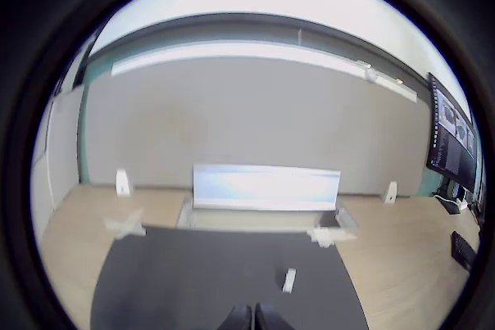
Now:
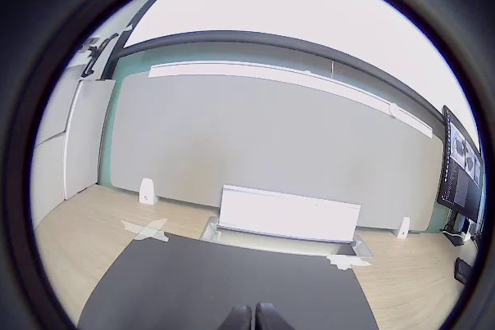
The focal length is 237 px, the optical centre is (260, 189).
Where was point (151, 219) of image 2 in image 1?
[129, 211]
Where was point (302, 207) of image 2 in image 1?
[277, 178]
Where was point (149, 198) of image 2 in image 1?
[125, 188]
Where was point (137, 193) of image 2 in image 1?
[114, 186]
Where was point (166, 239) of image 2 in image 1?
[144, 233]
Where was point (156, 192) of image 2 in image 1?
[131, 181]
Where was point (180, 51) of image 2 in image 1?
[143, 41]
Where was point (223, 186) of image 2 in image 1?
[193, 164]
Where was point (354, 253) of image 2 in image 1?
[337, 224]
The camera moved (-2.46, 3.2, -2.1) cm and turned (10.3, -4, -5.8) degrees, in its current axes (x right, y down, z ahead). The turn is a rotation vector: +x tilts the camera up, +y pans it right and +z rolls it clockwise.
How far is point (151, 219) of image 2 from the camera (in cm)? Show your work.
Same point in image 1: (129, 211)
Lens distortion: too large to triangulate
Depth by eye ≈ 43.3 cm
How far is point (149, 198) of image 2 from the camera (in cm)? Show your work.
Same point in image 1: (125, 188)
Lens distortion: too large to triangulate
Depth by eye ≈ 50.2 cm
